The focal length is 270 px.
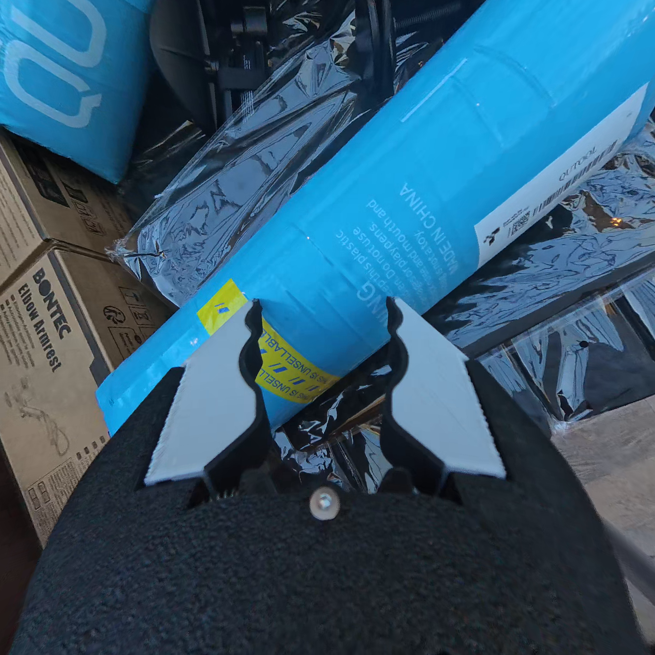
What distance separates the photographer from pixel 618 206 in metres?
0.22

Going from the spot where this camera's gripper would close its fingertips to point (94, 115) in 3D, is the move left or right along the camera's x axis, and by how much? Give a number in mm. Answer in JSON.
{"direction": "left", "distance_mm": 224}

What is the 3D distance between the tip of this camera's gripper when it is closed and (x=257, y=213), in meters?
0.14

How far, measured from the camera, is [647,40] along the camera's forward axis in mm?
125

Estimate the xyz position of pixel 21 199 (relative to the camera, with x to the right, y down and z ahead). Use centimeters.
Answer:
(-28.1, -11.8, 25.2)

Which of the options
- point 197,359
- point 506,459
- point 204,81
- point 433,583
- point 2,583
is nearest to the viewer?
point 433,583

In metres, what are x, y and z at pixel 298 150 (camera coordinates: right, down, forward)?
(-0.026, -0.162, 0.252)

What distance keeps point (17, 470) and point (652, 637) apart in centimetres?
170.2

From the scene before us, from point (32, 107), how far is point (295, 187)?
0.24m

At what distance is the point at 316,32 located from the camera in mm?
306

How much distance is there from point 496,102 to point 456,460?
158 millimetres

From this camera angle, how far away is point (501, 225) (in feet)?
0.52

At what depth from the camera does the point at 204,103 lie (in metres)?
0.29

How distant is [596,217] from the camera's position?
0.714 feet

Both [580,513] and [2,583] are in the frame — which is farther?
[2,583]

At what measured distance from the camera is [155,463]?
0.06 meters

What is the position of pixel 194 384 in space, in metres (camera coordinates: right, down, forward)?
(-0.040, 0.017, 0.083)

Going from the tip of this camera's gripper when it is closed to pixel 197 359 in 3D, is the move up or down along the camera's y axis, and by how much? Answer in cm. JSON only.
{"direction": "down", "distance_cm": 2.5}

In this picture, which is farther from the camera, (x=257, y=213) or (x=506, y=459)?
(x=257, y=213)

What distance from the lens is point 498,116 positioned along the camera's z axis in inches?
5.08

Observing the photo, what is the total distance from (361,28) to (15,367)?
413mm

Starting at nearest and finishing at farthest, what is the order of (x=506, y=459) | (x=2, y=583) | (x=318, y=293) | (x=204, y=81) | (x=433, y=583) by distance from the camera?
(x=433, y=583) → (x=506, y=459) → (x=318, y=293) → (x=2, y=583) → (x=204, y=81)

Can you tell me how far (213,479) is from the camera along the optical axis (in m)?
0.06

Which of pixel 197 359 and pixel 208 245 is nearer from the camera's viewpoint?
pixel 197 359

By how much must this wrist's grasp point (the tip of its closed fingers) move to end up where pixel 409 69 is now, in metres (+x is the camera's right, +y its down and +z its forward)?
(0.072, -0.213, 0.089)

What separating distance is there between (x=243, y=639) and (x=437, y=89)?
7.68 inches

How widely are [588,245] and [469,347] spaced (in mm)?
119
